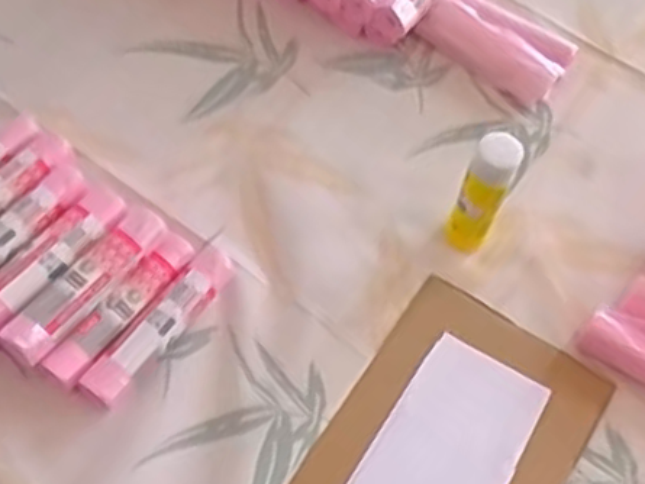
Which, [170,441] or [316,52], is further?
[316,52]

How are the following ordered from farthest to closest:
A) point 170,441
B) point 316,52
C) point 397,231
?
point 316,52 → point 397,231 → point 170,441

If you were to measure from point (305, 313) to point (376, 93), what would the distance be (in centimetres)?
19.0

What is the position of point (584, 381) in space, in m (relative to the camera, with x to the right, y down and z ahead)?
(0.168, 0.090, 0.577)

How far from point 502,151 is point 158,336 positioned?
0.238m

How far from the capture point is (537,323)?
59.7 centimetres

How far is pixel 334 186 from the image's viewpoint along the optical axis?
0.639 meters

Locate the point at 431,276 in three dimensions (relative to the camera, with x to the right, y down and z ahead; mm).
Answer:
(74, 23, 610)

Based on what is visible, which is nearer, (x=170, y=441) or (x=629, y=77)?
(x=170, y=441)

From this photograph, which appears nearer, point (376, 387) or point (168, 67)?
point (376, 387)

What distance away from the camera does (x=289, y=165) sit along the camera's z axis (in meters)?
0.643

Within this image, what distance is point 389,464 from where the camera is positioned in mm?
542

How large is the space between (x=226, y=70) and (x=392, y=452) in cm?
31.3

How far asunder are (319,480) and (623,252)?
0.265 meters

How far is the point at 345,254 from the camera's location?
24.12 inches

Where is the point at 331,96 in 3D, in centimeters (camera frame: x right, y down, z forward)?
(0.7, -11.0, 67.5)

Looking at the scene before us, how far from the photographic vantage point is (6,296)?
0.534m

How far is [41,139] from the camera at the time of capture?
0.586 metres

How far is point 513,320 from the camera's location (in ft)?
1.969

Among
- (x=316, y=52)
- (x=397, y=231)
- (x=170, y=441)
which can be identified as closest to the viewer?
(x=170, y=441)

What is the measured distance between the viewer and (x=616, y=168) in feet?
2.178

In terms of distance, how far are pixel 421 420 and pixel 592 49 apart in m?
0.345
